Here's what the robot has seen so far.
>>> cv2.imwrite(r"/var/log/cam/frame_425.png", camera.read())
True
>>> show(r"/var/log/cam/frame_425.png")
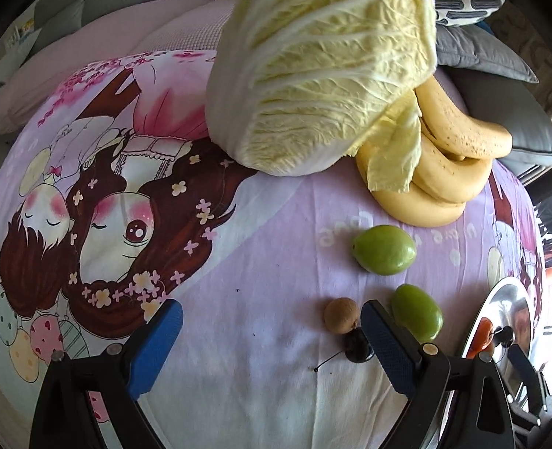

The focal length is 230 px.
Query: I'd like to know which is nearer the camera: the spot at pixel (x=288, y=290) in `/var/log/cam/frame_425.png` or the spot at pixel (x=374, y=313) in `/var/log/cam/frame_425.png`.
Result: The spot at pixel (x=374, y=313) in `/var/log/cam/frame_425.png`
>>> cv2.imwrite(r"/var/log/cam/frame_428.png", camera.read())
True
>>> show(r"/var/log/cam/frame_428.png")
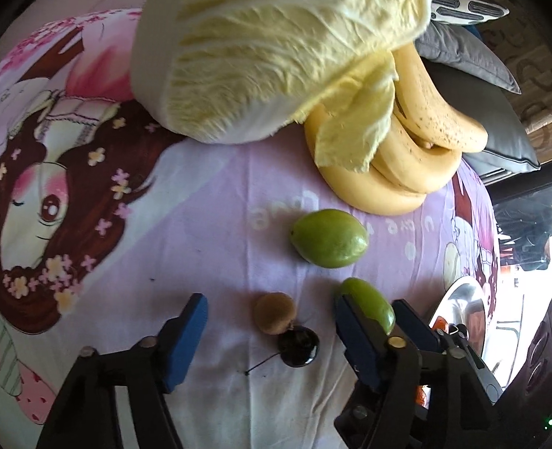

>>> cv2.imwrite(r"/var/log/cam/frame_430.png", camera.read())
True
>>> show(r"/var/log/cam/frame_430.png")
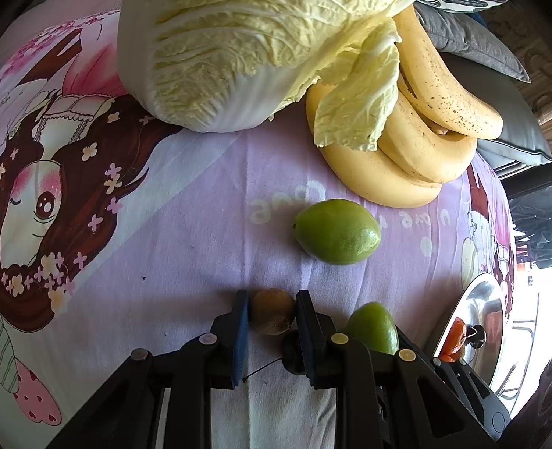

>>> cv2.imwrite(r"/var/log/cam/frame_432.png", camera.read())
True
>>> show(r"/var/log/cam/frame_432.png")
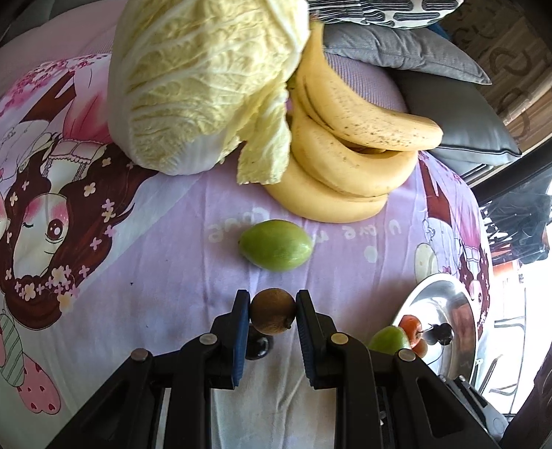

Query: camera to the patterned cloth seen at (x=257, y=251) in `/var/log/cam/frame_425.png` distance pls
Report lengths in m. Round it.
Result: 0.16 m
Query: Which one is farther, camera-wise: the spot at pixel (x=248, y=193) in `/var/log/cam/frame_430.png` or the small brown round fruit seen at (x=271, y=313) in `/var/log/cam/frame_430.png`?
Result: The spot at pixel (x=248, y=193) in `/var/log/cam/frame_430.png`
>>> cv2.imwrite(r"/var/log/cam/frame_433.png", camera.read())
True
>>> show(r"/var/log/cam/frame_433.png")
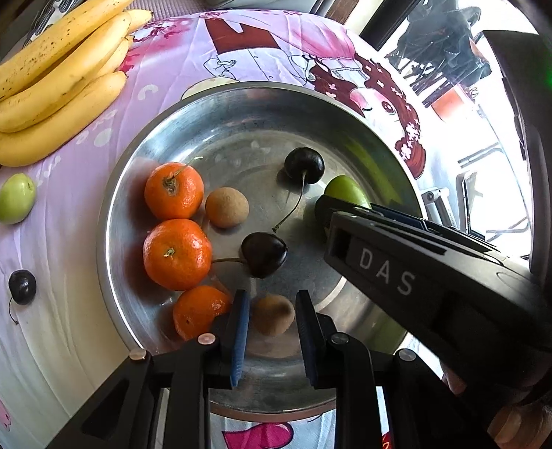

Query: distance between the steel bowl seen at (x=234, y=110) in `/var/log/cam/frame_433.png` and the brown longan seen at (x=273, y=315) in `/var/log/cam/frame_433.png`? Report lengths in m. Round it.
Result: 0.14 m
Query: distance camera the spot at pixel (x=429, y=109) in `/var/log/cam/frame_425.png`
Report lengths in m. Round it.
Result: 0.11 m
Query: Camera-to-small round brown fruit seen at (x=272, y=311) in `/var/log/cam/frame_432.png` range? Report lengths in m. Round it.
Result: 0.10 m
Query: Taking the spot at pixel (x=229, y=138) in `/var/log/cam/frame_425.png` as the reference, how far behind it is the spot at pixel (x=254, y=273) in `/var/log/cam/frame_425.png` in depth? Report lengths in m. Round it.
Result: 0.02 m
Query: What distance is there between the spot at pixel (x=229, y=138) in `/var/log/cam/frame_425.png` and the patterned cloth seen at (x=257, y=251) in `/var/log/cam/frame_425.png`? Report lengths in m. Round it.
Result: 0.08 m
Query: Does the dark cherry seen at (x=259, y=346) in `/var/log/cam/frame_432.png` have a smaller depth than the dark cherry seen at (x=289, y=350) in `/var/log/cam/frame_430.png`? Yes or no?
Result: No
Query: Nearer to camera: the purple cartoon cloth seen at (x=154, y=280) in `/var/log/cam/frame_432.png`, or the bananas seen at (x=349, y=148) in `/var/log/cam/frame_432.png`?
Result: The purple cartoon cloth
